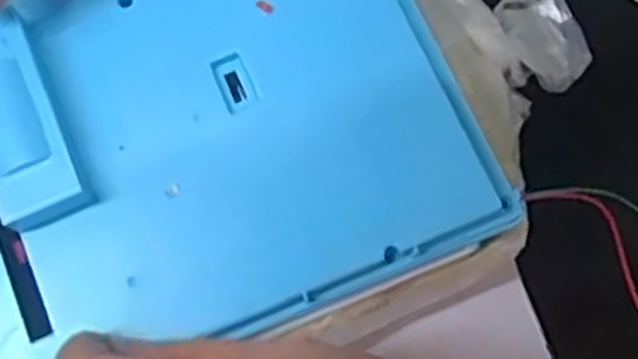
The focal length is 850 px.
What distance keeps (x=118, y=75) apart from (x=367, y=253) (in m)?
0.090

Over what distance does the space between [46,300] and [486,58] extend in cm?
17.2

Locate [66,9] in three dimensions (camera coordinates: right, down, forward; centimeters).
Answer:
(-7.8, -5.2, 25.4)

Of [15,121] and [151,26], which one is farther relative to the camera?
[151,26]

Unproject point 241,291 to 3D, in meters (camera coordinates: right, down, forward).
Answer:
(-0.022, 0.031, 0.242)

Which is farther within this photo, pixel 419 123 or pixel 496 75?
pixel 496 75

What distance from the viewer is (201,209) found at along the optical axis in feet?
0.806

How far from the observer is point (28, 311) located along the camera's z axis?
0.239 metres

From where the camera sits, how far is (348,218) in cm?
24.9

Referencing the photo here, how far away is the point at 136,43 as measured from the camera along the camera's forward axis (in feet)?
0.837

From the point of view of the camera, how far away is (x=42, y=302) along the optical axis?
0.240 metres

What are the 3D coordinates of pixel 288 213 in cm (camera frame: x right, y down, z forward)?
(-0.9, 1.0, 24.8)

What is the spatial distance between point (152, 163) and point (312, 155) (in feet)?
0.154

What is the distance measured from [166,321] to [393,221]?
7.0 cm

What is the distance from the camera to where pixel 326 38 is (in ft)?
0.850

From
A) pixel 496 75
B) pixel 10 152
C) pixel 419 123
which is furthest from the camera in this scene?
pixel 496 75

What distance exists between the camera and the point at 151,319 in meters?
0.239

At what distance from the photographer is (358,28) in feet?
0.853

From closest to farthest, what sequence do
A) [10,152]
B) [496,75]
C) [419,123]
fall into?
[10,152], [419,123], [496,75]

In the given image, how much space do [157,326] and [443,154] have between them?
0.096 meters

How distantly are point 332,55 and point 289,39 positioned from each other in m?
0.014

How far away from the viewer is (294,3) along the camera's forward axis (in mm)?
261

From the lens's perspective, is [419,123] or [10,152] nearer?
[10,152]
